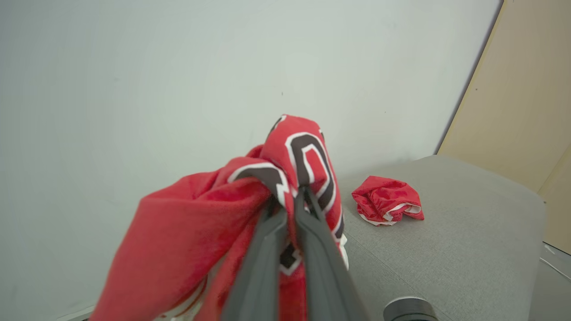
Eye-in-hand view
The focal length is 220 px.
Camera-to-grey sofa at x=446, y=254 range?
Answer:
I'd say 47.2 cm.
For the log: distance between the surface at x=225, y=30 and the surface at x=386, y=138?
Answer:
About 86.7 cm apart.
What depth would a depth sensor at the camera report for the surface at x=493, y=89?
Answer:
Close to 123.5 cm.
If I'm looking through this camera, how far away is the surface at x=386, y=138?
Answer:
About 104.1 cm from the camera.
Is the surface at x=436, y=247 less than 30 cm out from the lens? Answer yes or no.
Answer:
No.
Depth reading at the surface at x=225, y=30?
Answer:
Maybe 44.1 cm.
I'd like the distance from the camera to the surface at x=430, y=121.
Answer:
About 128.5 cm.
